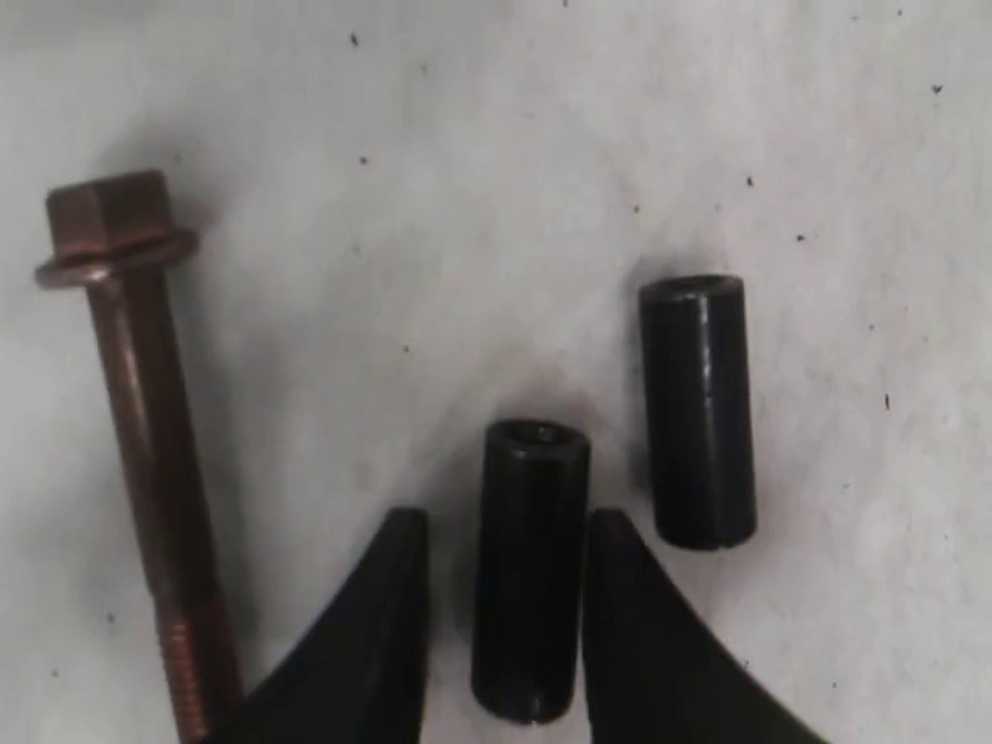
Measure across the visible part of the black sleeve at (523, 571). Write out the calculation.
Real span: about 1.4 cm
Edges: (476, 568), (581, 575)
Span in the image = sqrt((581 - 476)^2 + (575 - 568)^2) = 105 px
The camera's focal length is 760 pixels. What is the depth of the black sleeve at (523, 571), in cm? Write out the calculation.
Distance from the camera = focal length * real span / span in the image = 760 * 1.4 / 105 = 10.1 cm
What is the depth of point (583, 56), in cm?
10.7
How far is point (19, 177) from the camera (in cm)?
9.5
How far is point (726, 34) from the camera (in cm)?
11.2
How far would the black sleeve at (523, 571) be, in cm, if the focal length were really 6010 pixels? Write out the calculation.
Distance from the camera = focal length * real span / span in the image = 6010 * 1.4 / 105 = 80.1 cm
